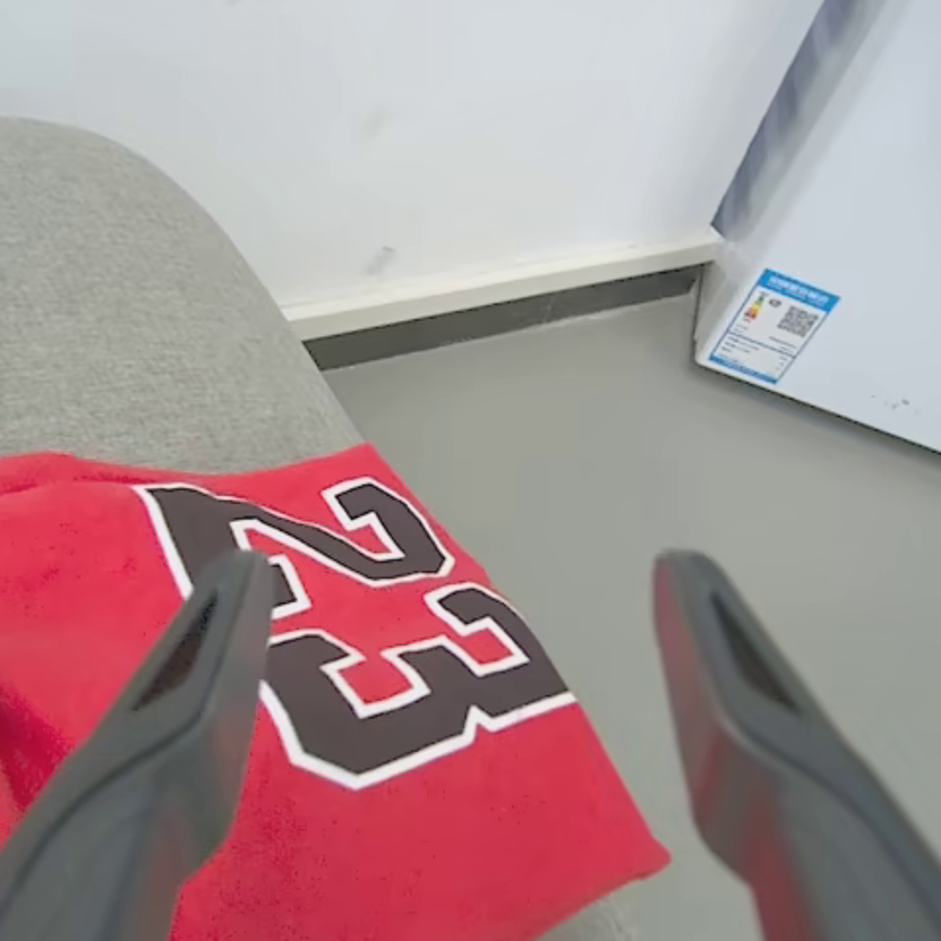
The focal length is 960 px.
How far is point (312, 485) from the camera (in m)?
0.27
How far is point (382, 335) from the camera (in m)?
0.82
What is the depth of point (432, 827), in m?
0.21
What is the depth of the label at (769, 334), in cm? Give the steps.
Actual size ≈ 10.1 cm
Endpoints: (744, 375), (801, 283)
Size in pixels = sqrt((801 - 744)^2 + (375 - 283)^2) = 108 px
Distance from the camera = focal length * actual size / size in pixels = 960 * 10.1 / 108 = 89.8 cm
